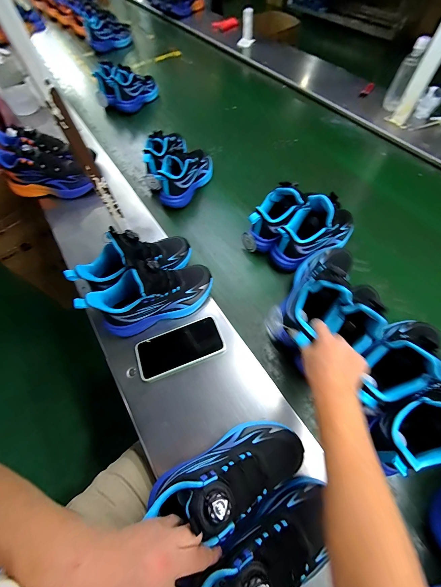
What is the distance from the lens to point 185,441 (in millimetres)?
396

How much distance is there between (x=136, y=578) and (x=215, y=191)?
0.756 m

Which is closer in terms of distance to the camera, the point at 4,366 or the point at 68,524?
the point at 68,524

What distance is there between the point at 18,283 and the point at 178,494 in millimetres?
1537

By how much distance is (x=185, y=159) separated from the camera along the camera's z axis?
625 mm

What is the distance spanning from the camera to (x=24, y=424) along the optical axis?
1251 millimetres

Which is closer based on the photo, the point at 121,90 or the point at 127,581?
the point at 127,581

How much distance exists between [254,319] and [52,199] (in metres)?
0.671

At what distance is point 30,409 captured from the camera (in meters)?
1.280

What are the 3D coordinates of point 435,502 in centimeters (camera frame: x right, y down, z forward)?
(31.4, 30.5, 35.4)

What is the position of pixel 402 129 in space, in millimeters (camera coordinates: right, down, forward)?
(595, -538, 796)

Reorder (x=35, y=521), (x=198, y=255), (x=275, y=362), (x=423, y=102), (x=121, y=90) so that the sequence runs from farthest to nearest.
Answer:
1. (x=121, y=90)
2. (x=423, y=102)
3. (x=198, y=255)
4. (x=275, y=362)
5. (x=35, y=521)

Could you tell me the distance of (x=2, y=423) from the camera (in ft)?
4.004

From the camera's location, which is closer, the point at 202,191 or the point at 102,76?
the point at 202,191

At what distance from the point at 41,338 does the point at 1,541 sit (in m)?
1.384

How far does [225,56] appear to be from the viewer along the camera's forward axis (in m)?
1.212

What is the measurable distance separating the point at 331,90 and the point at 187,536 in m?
1.741

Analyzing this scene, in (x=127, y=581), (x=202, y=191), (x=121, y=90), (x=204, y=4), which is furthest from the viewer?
(x=204, y=4)

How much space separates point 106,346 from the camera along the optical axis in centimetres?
48.3

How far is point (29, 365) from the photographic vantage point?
1.308 meters

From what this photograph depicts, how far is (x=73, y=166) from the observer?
2.163 ft

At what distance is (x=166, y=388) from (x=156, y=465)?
0.114 metres

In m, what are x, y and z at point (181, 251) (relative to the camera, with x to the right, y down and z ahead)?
(-0.084, -0.090, 0.521)
